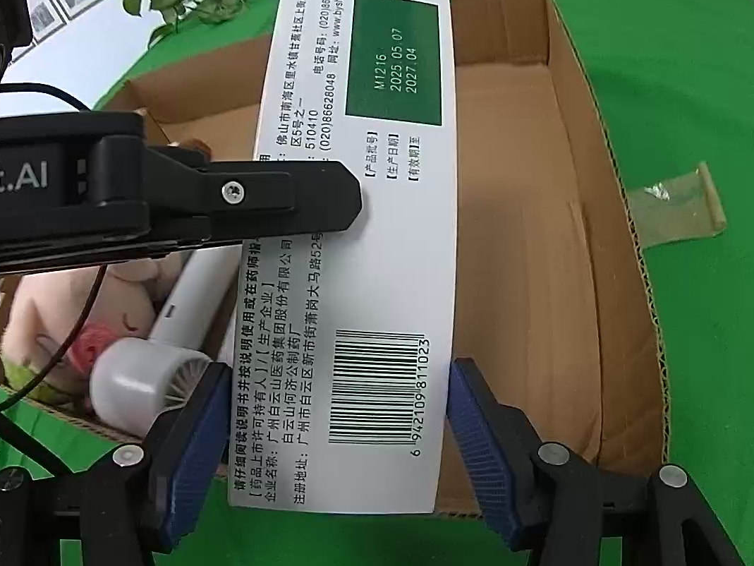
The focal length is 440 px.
Operator: Which side, right or left, should the arm veer to deliberately nudge the box seen at (556, 318)?
Robot: right
Operator: If the image were rotated 180 degrees, which side would the box seen at (556, 318) be on, right or left?
Robot: left
